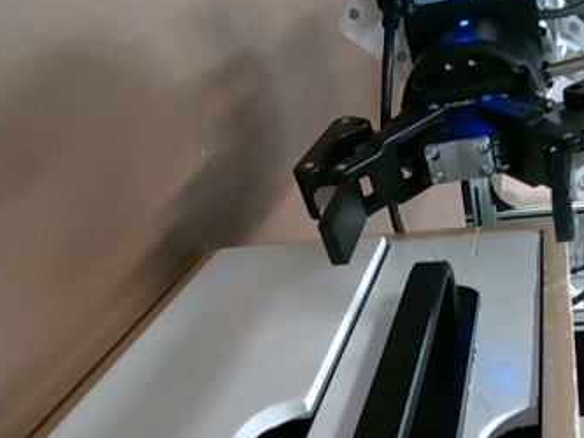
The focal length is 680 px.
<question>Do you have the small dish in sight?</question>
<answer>no</answer>
<question>quick check: the point at (284, 13) or the point at (576, 30) closer to cam?</question>
<answer>the point at (576, 30)</answer>
<question>Point to the handle.</question>
<answer>(407, 372)</answer>
